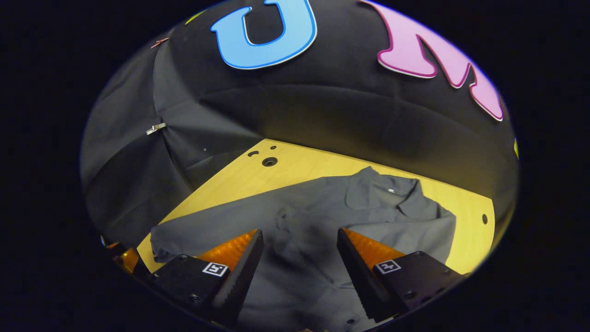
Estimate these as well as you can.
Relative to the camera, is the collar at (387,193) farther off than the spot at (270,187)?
No.
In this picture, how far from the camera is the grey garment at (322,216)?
294 millimeters.
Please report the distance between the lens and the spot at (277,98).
371 millimeters.
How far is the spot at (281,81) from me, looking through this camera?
308 millimeters.
